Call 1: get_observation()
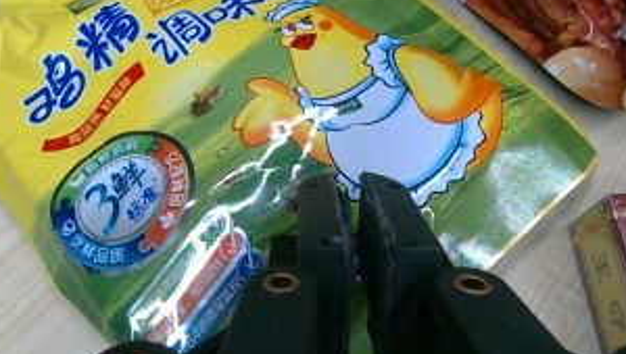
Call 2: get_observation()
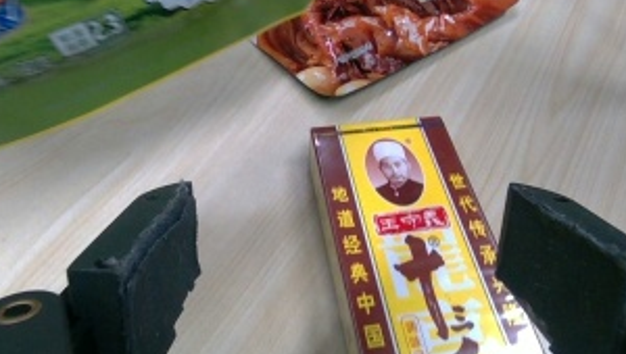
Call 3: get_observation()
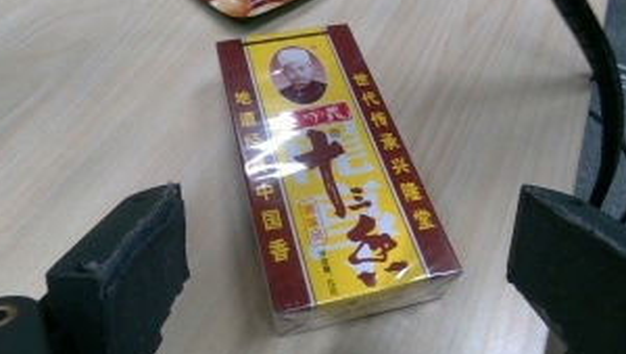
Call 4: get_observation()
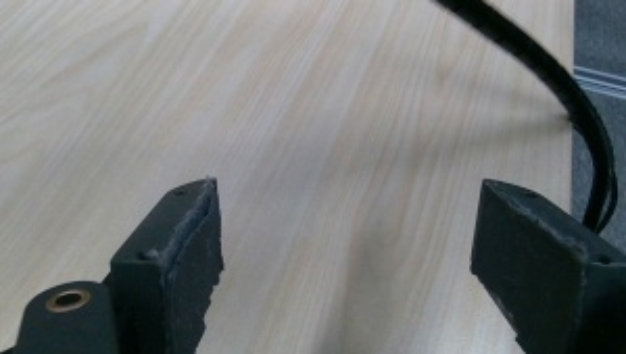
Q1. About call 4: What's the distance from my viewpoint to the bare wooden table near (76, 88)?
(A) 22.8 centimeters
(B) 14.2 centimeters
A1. (A)

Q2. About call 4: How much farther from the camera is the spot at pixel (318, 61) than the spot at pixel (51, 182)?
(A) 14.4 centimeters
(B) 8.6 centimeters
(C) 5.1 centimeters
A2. (C)

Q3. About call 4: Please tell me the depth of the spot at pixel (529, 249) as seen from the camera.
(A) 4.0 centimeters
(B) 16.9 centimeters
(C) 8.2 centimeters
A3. (C)

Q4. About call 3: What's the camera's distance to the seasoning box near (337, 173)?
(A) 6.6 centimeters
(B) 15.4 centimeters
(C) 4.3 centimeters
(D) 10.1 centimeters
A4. (B)

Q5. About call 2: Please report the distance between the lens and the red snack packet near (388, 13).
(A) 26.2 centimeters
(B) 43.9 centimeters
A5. (A)

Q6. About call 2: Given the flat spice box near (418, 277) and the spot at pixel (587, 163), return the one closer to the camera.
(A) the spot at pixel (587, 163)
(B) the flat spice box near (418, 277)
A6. (B)

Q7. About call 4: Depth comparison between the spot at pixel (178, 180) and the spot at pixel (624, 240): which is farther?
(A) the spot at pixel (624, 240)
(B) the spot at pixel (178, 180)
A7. (A)

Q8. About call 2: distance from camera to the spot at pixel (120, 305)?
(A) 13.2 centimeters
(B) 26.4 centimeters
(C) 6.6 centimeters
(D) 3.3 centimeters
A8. (C)

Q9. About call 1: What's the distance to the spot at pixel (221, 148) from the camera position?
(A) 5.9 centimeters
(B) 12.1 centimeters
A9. (B)

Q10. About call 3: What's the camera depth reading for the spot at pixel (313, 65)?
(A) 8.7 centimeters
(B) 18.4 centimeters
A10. (B)

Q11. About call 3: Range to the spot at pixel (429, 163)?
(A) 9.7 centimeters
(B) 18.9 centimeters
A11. (B)

